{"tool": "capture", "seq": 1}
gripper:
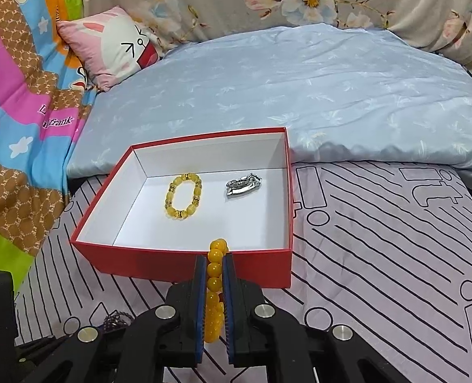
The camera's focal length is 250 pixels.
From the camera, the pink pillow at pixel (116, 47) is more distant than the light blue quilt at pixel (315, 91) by 0.284m.
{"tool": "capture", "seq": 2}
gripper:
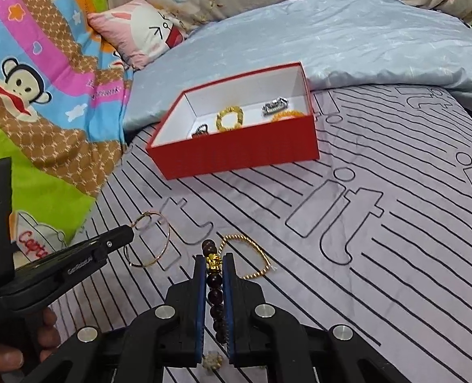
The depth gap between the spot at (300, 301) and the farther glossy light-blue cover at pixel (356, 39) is 0.277m.
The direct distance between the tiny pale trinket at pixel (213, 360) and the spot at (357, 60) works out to 0.521m.
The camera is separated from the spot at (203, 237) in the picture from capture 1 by 0.287m.
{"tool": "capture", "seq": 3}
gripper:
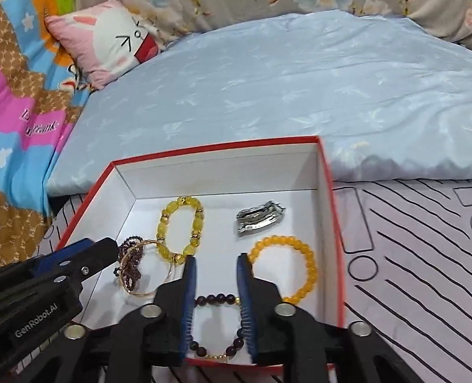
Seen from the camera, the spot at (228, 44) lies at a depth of 0.676m.
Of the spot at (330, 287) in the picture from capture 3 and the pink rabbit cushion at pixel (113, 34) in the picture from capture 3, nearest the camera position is the spot at (330, 287) in the picture from capture 3.
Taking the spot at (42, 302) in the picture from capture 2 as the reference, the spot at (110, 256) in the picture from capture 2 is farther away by 0.200m.
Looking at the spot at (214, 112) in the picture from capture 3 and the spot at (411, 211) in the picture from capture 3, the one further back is the spot at (214, 112) in the picture from capture 3.
